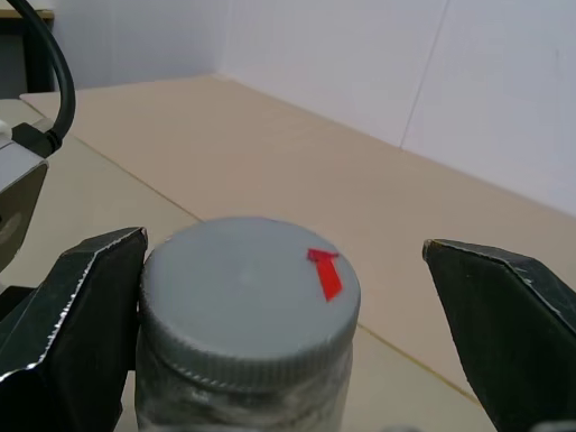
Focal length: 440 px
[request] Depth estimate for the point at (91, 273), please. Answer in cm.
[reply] around 6.8 cm
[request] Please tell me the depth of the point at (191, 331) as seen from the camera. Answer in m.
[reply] around 0.072 m
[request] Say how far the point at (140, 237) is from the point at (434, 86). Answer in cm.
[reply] around 62.9 cm
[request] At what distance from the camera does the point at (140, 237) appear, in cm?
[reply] around 9.3 cm
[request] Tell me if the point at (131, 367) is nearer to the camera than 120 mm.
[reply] yes
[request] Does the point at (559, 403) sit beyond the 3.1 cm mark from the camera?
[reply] yes
